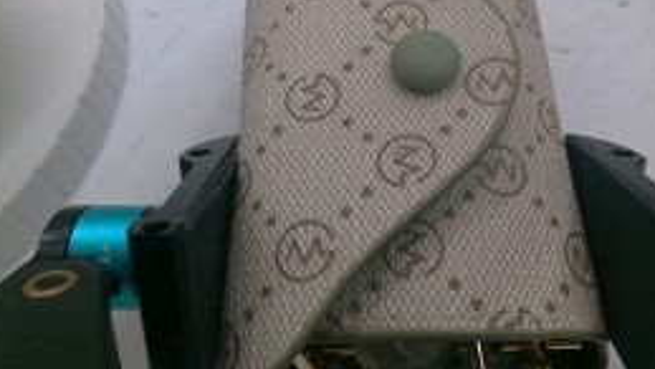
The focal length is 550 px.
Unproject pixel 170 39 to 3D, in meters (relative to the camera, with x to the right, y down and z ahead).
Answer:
(-0.045, -0.042, 0.160)

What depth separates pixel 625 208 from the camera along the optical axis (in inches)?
2.87

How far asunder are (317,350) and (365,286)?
13mm

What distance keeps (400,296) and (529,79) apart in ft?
0.13

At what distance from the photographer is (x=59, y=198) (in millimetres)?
135

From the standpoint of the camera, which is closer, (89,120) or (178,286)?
(178,286)

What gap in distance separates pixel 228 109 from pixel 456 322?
9.8cm

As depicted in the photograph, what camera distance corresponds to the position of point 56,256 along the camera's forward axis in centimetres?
7.8

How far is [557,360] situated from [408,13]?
0.05m

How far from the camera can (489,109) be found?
0.229ft

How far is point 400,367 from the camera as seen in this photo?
73 millimetres

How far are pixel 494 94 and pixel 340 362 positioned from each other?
0.135 ft

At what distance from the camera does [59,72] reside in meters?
0.14

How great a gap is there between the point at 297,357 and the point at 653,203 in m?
0.05

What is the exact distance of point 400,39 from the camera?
0.243 ft

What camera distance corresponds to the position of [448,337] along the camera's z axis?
0.214 ft

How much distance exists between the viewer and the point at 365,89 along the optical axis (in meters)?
0.07

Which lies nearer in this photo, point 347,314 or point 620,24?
point 347,314

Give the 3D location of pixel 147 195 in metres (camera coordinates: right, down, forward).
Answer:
(-0.043, 0.003, 0.136)

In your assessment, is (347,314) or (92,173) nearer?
(347,314)

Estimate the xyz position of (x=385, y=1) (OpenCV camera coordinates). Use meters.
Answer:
(0.009, -0.027, 0.080)
